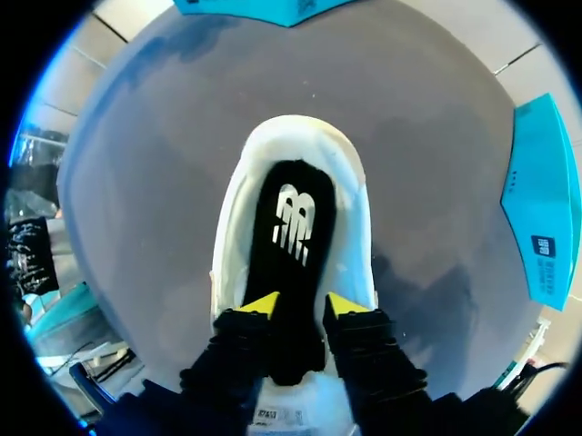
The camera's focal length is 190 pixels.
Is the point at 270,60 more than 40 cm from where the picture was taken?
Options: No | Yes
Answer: No
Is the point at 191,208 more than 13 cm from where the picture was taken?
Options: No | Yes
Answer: Yes
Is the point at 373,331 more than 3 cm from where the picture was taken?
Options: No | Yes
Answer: Yes
